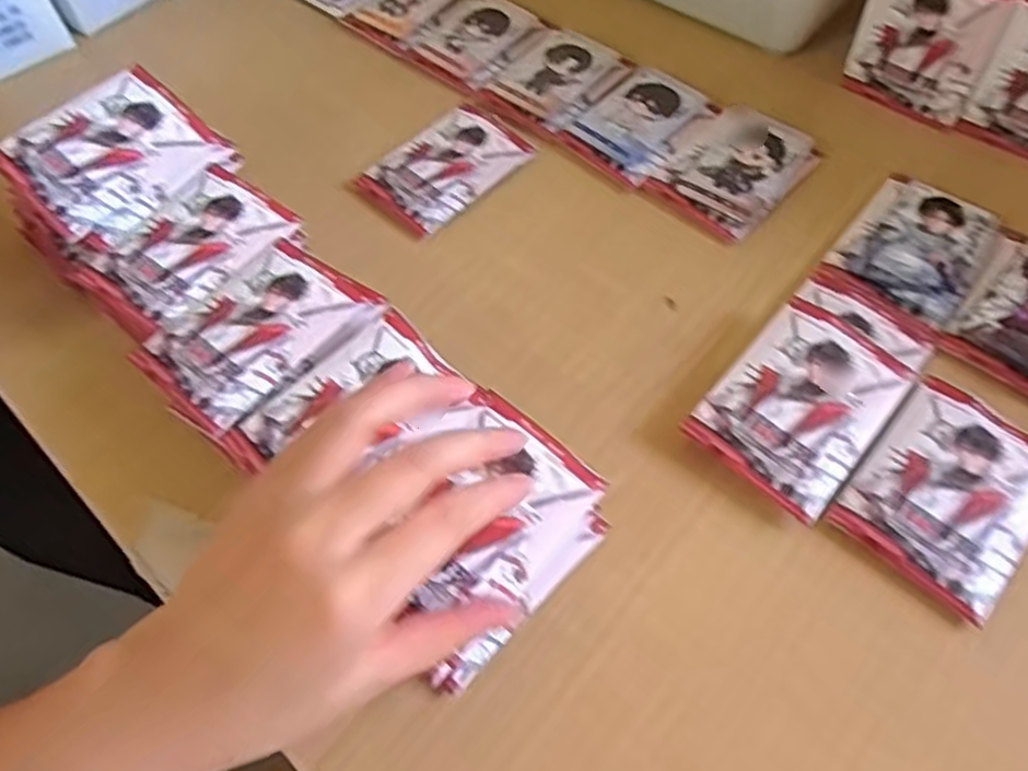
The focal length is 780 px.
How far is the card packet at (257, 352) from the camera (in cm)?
40.2
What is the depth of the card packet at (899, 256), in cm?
45.3
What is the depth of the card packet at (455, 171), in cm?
52.3
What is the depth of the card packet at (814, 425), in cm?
39.3
